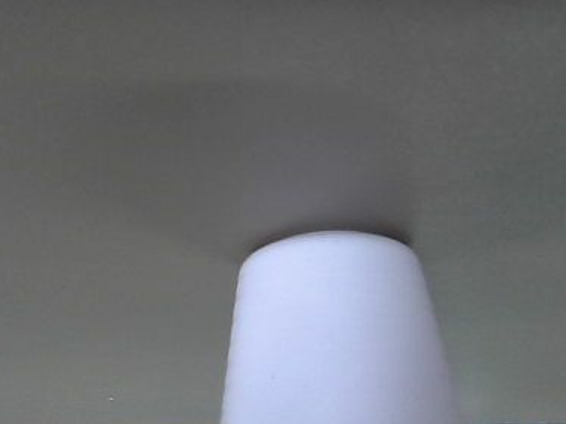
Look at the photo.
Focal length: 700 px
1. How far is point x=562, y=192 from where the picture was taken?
0.191 metres
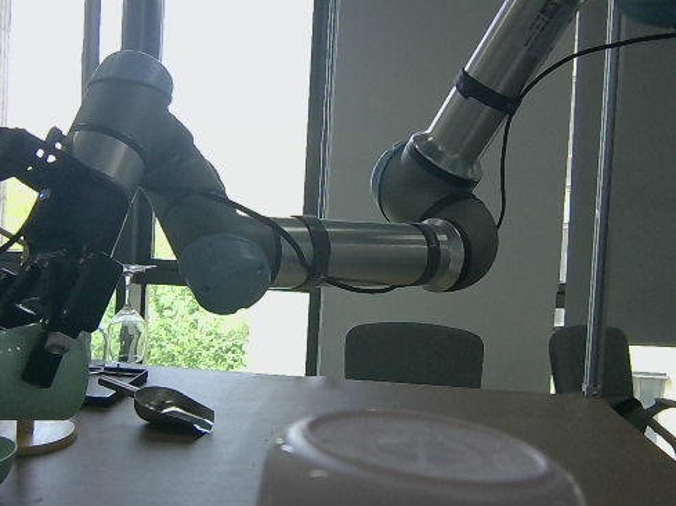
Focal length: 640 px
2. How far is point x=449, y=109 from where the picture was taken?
0.921 metres
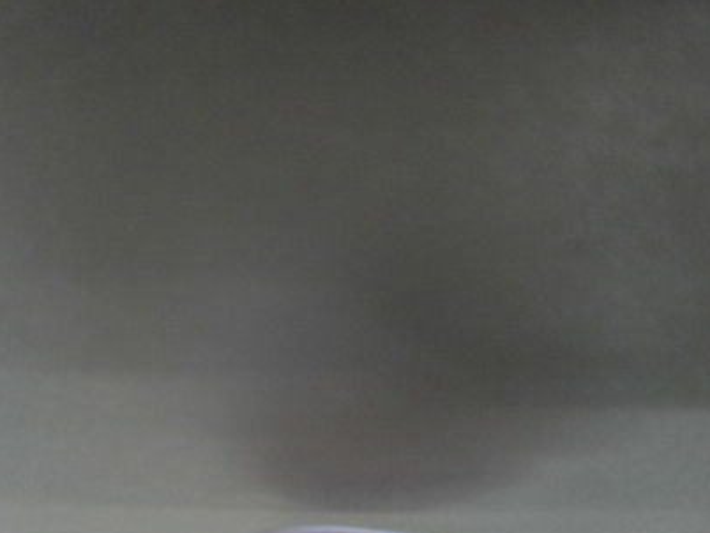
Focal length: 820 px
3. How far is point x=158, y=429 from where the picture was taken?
0.100 metres
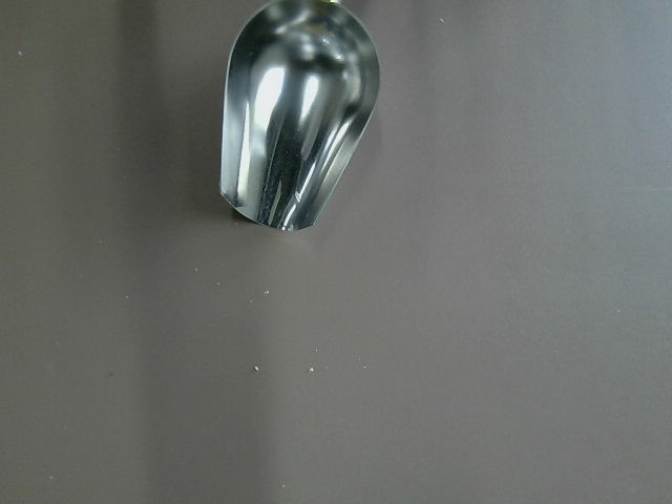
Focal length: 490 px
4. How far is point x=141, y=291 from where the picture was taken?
0.349 metres
